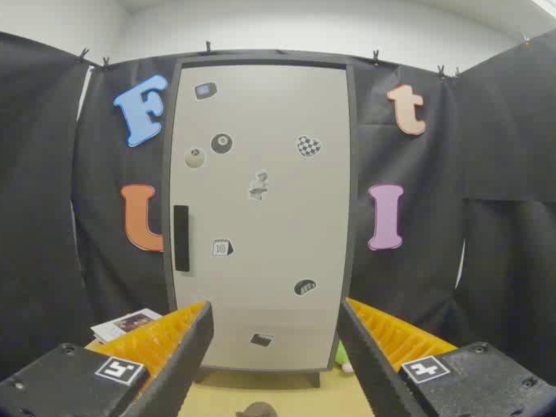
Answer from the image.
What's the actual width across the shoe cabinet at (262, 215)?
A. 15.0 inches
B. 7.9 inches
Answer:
A
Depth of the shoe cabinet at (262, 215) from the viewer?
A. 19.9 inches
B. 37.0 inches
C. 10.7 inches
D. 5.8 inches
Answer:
A
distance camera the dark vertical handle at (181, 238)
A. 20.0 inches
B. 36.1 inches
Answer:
A
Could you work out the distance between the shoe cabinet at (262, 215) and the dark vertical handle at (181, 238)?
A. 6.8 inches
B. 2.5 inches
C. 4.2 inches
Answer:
A
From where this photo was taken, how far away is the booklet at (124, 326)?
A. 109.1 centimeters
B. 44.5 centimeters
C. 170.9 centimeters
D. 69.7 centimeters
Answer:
D
